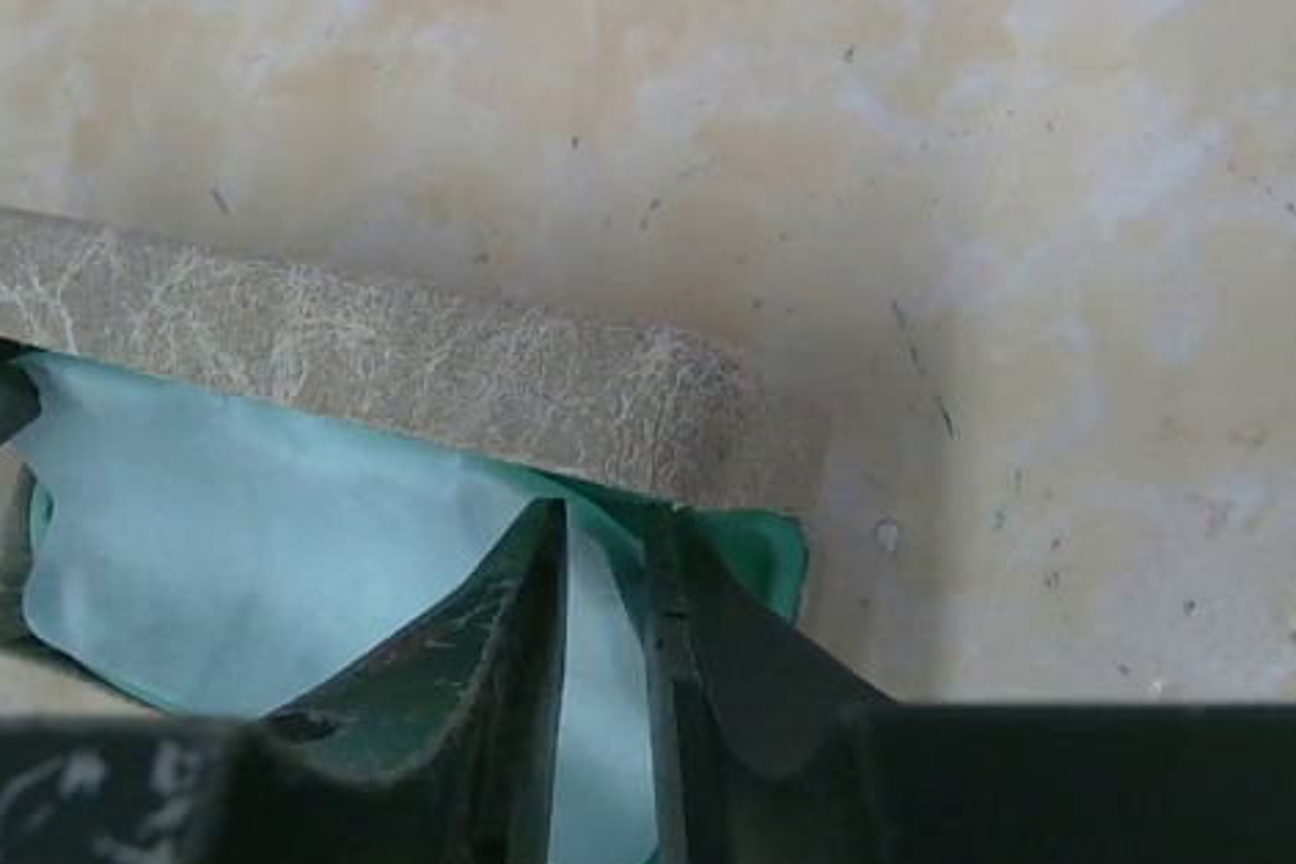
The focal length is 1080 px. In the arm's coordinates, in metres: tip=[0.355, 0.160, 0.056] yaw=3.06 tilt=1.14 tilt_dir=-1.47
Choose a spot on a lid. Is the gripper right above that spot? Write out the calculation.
Lid: pixel (304, 361)
Spot straight below the gripper: (605, 529)
Error right in the image ~ -0.018 m
Error up in the image ~ 0.014 m
Image right, in the arm's axes = (cos(yaw), sin(yaw)) = (cos(3.06), sin(3.06)) = (-0.997, 0.082)
Image up, in the arm's axes = (-sin(yaw), cos(yaw)) = (-0.082, -0.997)
Move = error right * image right + error up * image up = -0.018 * (-0.997, 0.082) + 0.014 * (-0.082, -0.997) = (0.017, -0.015) m
New position = tip + move = (0.355, 0.160) + (0.017, -0.015) = (0.372, 0.145) m
Length of the move = sqrt(0.017**2 + (-0.015)**2) = 0.023 m
Lined up (within 0.02 m)? 0.023 >= 0.02, so no
